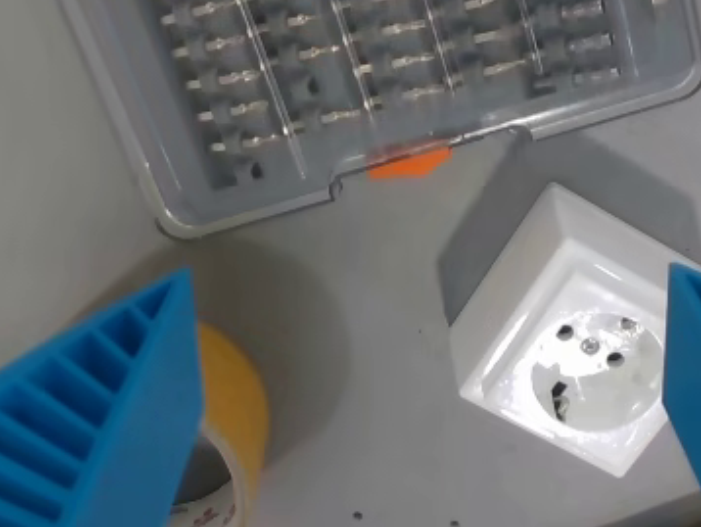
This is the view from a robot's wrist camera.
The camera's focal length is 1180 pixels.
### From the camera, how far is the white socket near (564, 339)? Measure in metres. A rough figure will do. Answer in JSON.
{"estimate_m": 0.36}

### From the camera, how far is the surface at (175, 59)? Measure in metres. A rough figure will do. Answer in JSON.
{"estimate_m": 0.35}

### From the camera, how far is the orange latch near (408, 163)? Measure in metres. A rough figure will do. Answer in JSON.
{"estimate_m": 0.36}

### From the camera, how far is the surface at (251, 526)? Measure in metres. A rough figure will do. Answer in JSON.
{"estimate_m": 0.44}

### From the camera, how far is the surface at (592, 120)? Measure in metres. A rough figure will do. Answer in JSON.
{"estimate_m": 0.35}

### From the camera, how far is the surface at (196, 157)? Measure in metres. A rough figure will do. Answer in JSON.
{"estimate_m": 0.36}

